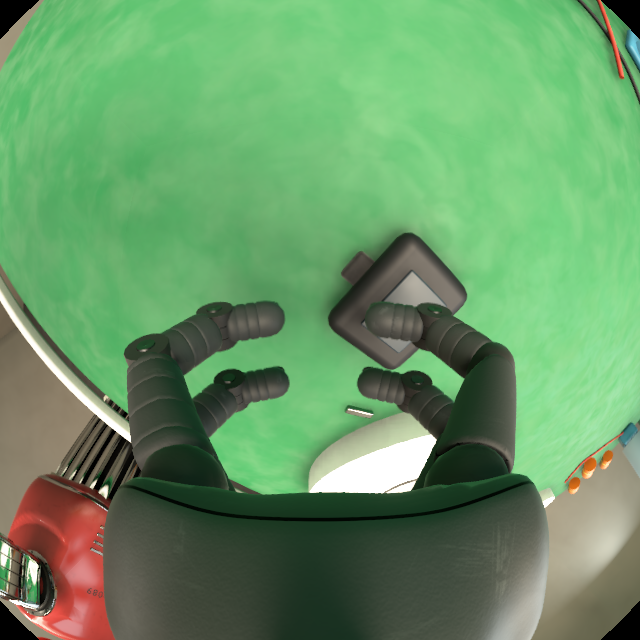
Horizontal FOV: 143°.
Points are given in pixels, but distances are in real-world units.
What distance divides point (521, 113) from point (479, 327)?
0.187 metres

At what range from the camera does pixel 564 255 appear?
156 millimetres

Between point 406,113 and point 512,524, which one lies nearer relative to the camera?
point 512,524

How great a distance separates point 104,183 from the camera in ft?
0.441

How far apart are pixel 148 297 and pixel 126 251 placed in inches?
1.72

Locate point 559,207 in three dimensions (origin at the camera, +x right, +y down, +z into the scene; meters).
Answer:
(0.208, -0.097, 0.137)

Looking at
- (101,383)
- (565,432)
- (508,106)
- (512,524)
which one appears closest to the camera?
(512,524)

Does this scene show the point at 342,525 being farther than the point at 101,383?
No

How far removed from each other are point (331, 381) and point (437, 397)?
12.1 cm

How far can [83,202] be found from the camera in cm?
13.9

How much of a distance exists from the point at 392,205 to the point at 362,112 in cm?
6.6

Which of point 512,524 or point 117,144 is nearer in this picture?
point 512,524

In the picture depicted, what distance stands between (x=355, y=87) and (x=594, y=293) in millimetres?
318

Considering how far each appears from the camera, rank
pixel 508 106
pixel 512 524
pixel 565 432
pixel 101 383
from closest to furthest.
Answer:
1. pixel 512 524
2. pixel 508 106
3. pixel 101 383
4. pixel 565 432

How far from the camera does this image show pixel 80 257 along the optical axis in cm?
16.1

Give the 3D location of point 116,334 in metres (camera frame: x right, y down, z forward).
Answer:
(-0.201, 0.014, 0.198)

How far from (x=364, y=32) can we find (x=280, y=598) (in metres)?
0.237

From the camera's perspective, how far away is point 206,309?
0.099 meters

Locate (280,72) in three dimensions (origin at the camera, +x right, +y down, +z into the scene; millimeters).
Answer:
(-25, -159, 108)

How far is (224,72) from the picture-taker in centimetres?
10.5

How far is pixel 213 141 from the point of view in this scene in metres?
0.130

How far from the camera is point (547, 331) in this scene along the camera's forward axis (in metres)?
0.192

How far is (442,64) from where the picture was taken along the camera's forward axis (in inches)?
3.87
